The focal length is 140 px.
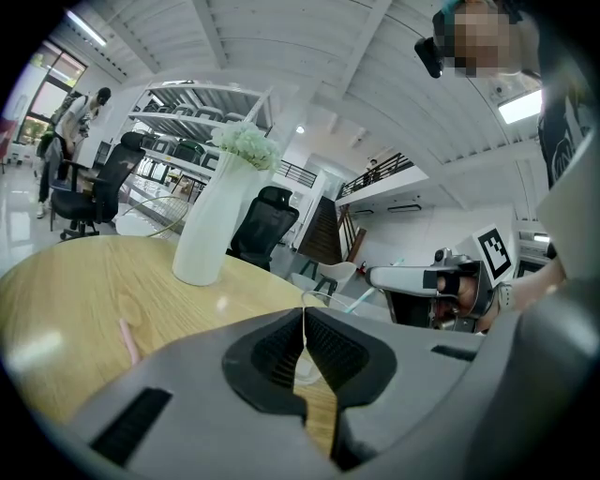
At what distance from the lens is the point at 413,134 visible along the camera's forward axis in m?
1.510

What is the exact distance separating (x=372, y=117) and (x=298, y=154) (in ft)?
19.873

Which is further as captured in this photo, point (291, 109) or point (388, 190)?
point (388, 190)

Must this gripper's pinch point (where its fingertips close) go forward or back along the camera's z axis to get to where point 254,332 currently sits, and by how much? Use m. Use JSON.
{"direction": "back", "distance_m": 0.037}

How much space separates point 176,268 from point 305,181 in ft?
24.847

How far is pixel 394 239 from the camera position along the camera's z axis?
3928 mm

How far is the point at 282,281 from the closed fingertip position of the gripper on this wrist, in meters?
0.343

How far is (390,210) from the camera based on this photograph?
4198 millimetres

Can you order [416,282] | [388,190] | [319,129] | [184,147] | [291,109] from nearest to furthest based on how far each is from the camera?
1. [416,282]
2. [184,147]
3. [291,109]
4. [388,190]
5. [319,129]

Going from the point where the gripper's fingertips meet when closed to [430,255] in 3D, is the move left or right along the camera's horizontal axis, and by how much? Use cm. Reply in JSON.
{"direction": "right", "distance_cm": 300.6}

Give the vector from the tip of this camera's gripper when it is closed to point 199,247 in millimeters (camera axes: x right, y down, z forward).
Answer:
(-177, -38, 97)

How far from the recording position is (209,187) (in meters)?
0.205

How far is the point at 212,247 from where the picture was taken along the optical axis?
22.2cm

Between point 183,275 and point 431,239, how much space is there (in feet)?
13.740

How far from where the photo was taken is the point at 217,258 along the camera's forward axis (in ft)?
0.782

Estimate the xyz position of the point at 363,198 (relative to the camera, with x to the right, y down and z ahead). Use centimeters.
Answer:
(211.8, -138.5, 449.1)

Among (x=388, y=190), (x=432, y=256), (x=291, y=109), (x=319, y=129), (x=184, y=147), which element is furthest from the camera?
(x=319, y=129)

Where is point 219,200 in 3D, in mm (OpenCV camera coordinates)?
(-133, -64, 210)

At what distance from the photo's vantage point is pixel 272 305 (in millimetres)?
287

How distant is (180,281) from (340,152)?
26.362ft

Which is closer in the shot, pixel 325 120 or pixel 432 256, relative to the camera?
pixel 432 256

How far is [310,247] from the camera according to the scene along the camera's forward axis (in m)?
3.986

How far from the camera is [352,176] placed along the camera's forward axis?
6.729 meters

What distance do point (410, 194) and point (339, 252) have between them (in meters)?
2.652

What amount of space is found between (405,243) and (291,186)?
5.747 m

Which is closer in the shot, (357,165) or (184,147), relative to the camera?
(184,147)

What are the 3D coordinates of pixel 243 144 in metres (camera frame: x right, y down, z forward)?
(-0.086, -0.141, 0.180)
